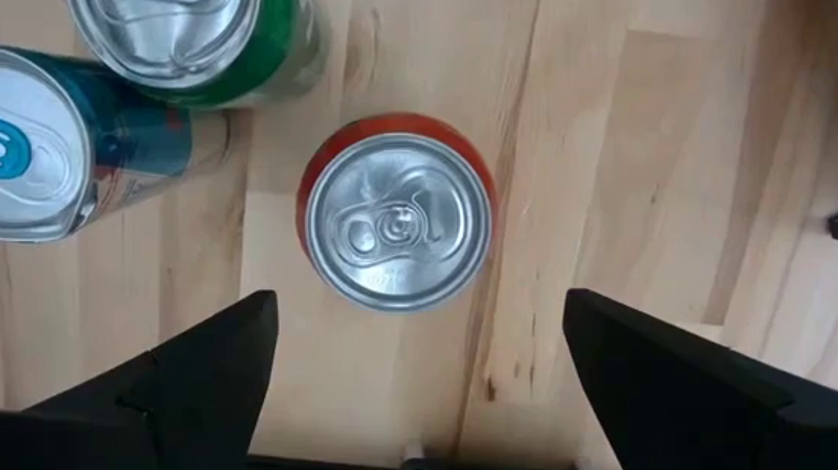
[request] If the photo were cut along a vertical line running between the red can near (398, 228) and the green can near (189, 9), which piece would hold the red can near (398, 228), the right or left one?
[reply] Right
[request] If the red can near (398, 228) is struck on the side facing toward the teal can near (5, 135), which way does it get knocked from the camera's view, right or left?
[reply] Right
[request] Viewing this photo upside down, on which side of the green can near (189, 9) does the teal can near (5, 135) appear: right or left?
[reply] Right
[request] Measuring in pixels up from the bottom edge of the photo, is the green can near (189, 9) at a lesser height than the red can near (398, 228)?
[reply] No
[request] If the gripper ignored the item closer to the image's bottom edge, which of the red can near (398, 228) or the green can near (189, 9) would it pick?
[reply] The green can
